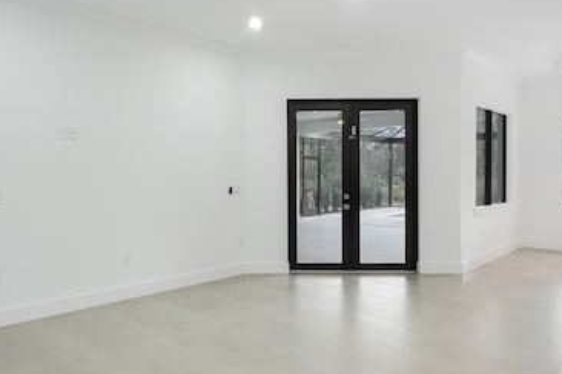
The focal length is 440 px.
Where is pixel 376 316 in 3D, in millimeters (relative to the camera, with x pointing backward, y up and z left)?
(-4434, -1263, -913)

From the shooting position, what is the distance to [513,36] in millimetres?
5933

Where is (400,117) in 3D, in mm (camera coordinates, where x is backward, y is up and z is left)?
(-6408, 986, -1642)

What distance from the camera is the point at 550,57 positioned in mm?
7365

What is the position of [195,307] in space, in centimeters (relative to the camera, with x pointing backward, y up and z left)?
(-459, -126, 91)

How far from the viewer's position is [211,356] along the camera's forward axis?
3.38m

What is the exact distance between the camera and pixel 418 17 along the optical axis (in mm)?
5031

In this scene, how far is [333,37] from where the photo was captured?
222 inches

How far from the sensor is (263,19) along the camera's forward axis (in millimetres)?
4892

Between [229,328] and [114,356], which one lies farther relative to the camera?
[229,328]

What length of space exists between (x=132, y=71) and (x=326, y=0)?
222 cm

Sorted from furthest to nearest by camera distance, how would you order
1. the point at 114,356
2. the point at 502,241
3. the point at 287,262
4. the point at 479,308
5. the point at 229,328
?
the point at 502,241 > the point at 287,262 > the point at 479,308 > the point at 229,328 > the point at 114,356

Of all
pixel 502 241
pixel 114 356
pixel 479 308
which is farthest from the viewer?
pixel 502 241

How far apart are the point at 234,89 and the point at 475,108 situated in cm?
356

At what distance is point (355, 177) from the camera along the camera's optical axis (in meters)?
6.31

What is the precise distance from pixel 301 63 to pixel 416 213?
262cm

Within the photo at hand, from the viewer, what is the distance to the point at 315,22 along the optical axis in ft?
16.5

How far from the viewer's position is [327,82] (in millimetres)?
6194

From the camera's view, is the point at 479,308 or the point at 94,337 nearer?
the point at 94,337

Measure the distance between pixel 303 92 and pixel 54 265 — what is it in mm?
3828

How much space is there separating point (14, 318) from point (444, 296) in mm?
4499

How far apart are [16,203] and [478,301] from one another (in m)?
4.89

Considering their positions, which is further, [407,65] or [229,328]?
[407,65]
